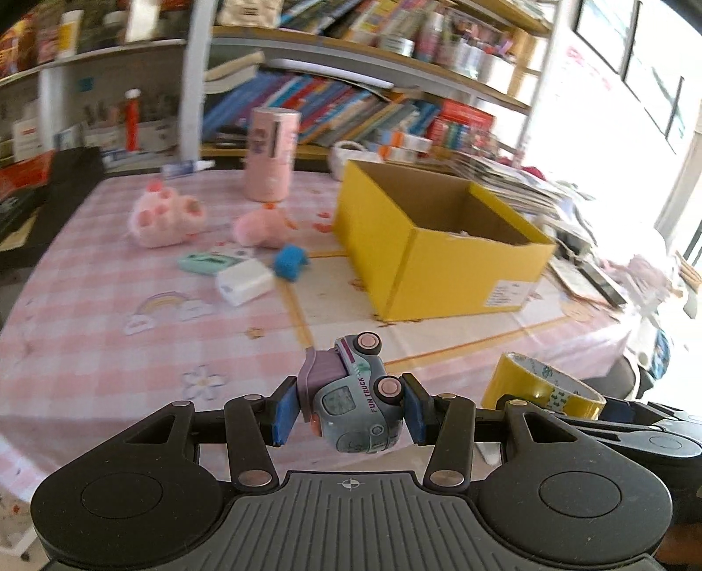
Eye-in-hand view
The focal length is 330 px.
**How wide should I open the fingers to get around the white charger located at [247, 280], in centimetres? Return JSON.**
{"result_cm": 6.1}

**How far away does the pink plush paw toy located at [164, 217] sit from the point where this was shot, in centimetres? Return JSON.**
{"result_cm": 35.5}

